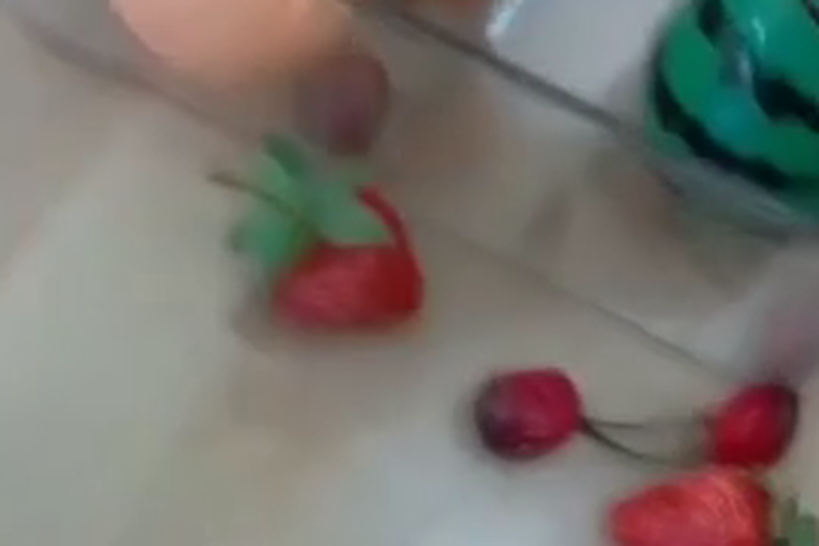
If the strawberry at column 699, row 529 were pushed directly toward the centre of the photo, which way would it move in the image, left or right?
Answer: Left
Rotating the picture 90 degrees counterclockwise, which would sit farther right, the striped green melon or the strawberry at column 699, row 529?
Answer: The strawberry
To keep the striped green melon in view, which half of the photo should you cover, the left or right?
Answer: Left
